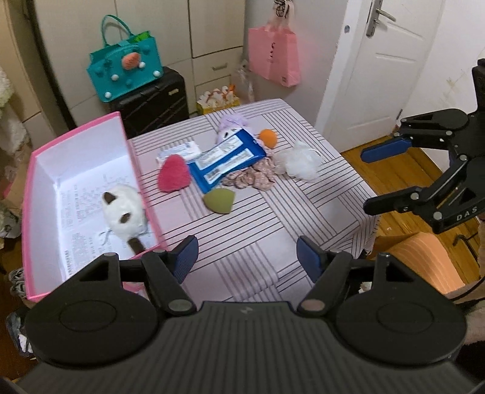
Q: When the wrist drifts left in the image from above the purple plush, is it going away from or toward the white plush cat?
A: Toward
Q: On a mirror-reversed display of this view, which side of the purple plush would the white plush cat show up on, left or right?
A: Right
